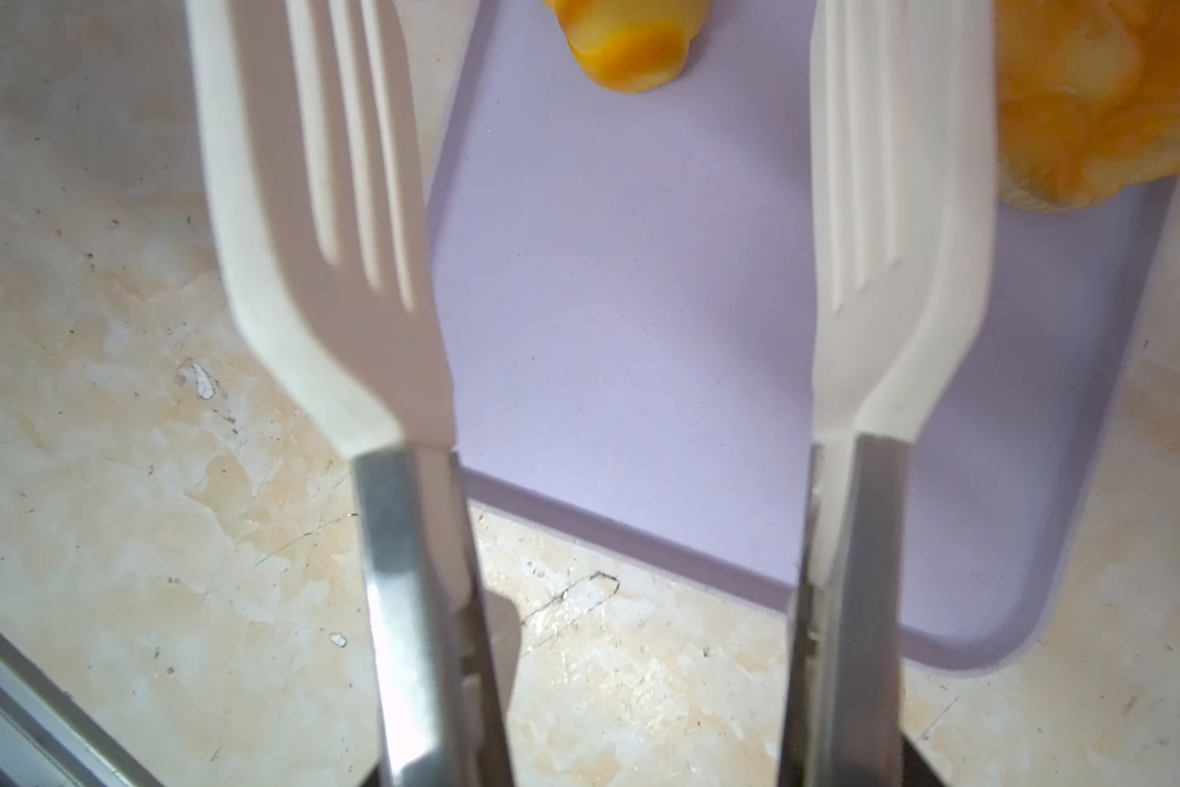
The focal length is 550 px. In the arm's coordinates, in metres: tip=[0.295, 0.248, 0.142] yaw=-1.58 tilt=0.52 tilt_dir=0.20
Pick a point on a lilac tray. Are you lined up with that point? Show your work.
Lilac tray: pixel (625, 266)
Where the gripper would land: (670, 517)
Offset right in the image ~ -0.018 m
Offset up in the image ~ 0.095 m
Image right, in the arm's axes = (cos(yaw), sin(yaw)) = (cos(-1.58), sin(-1.58)) = (-0.009, -1.000)
Image up, in the arm's axes = (-sin(yaw), cos(yaw)) = (1.000, -0.009)
Move = offset right * image right + offset up * image up = -0.018 * (-0.009, -1.000) + 0.095 * (1.000, -0.009) = (0.095, 0.017) m
Target = tip + move = (0.295, 0.248) + (0.095, 0.017) = (0.390, 0.265) m
Distance to move = sqrt(0.095**2 + 0.017**2) = 0.097 m
Lined up (within 0.02 m)? 0.097 >= 0.02, so no
